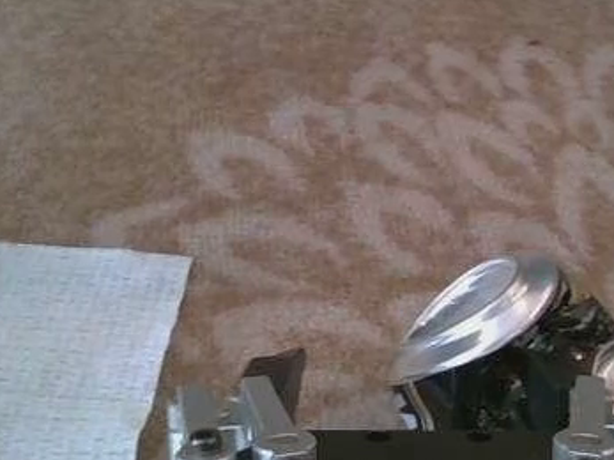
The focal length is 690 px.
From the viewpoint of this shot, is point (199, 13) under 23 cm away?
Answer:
No.
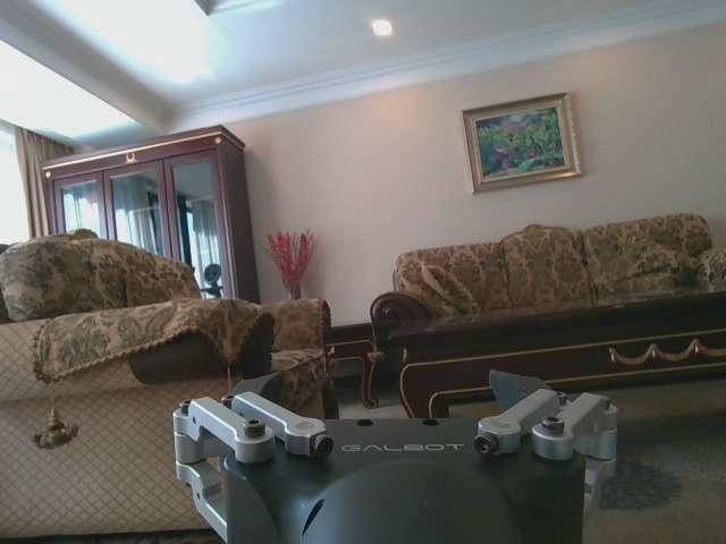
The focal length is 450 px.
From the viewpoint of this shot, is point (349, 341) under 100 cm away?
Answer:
No.
